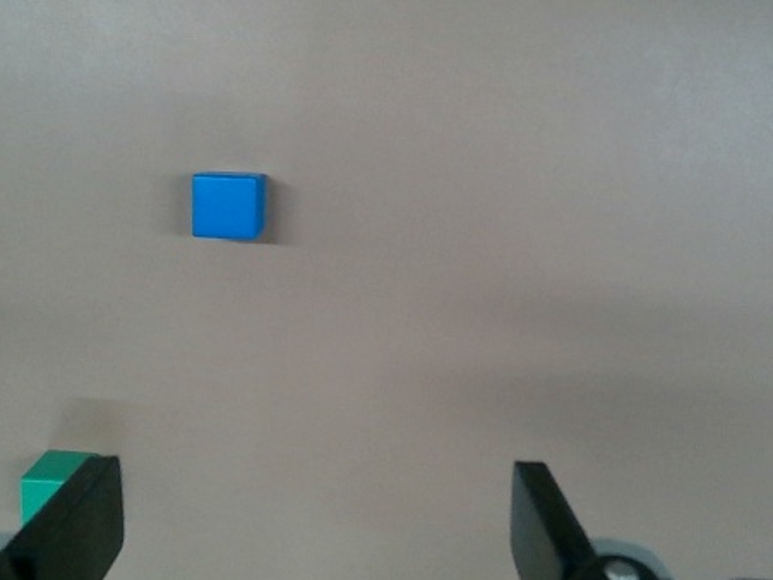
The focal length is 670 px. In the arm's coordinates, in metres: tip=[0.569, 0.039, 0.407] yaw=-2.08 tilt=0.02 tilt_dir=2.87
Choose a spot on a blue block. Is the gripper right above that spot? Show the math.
Blue block: at (228, 199)
Going straight down, the gripper lands at: (348, 240)
Offset right in the picture: about -0.090 m
Offset up in the picture: about 0.040 m
Picture right, in the arm's axes = (cos(yaw), sin(yaw)) = (cos(-2.08), sin(-2.08)) = (-0.487, -0.873)
Picture up, in the arm's axes = (-sin(yaw), cos(yaw)) = (0.873, -0.487)
Move = offset right * picture right + offset up * picture up = -0.090 * (-0.487, -0.873) + 0.040 * (0.873, -0.487) = (0.079, 0.059) m
Target = tip + move = (0.569, 0.039) + (0.079, 0.059) = (0.648, 0.098) m
Length of the move = sqrt(0.079^2 + 0.059^2) = 0.099 m
Lined up (within 0.02 m)? 0.099 >= 0.02, so no
